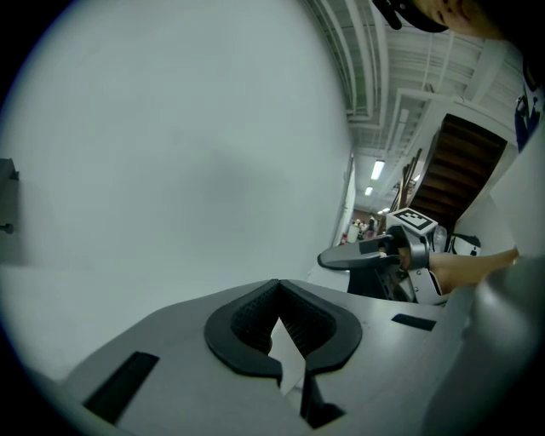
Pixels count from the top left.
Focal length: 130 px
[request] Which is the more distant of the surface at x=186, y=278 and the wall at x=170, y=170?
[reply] The surface at x=186, y=278.
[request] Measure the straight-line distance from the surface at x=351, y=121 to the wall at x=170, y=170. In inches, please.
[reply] 89.2 inches.
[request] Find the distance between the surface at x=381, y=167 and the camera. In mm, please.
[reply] 2495 millimetres.
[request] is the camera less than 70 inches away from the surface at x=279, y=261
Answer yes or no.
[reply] Yes.
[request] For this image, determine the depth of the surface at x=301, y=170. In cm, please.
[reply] 67.4 centimetres.
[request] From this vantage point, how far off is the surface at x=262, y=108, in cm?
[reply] 35.5 centimetres.
